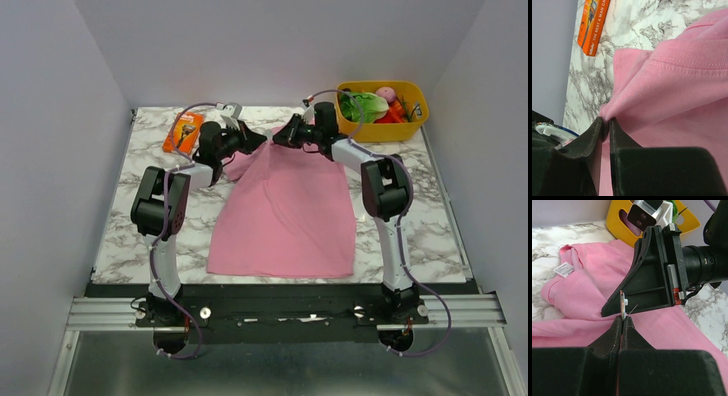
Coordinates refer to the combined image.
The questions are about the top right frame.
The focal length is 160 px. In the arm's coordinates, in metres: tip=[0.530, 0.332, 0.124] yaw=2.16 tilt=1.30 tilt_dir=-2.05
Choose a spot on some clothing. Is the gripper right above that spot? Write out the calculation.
Clothing: at (677, 82)
Spot straight below the gripper: (673, 119)
Gap right in the picture: about 0.056 m
Gap up in the picture: about 0.028 m
Picture right, in the arm's axes = (cos(yaw), sin(yaw)) = (cos(2.16), sin(2.16)) = (-0.556, 0.831)
Picture up, in the arm's axes = (-sin(yaw), cos(yaw)) = (-0.831, -0.556)
Move = gap right * picture right + gap up * picture up = 0.056 * (-0.556, 0.831) + 0.028 * (-0.831, -0.556) = (-0.054, 0.031) m
New position = tip + move = (0.530, 0.332) + (-0.054, 0.031) = (0.476, 0.363) m
Length of the move = sqrt((-0.054)^2 + 0.031^2) = 0.062 m
Lined up (within 0.02 m)? 0.062 >= 0.02, so no
